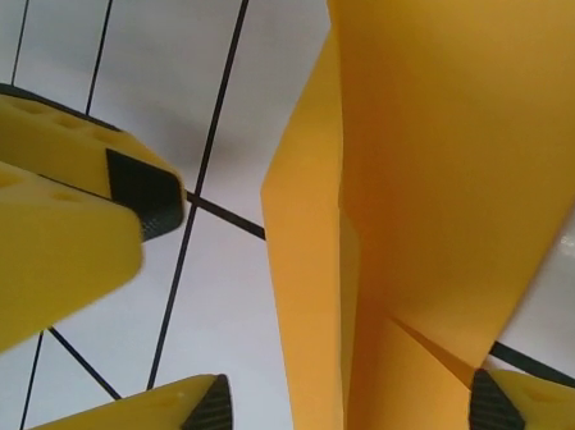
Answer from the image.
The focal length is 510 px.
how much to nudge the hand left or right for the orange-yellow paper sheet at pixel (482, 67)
right by 35 mm
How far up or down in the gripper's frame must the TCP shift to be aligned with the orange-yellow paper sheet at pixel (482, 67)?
up by 48 mm
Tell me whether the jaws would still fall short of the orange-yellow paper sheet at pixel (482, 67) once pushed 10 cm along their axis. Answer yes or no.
no
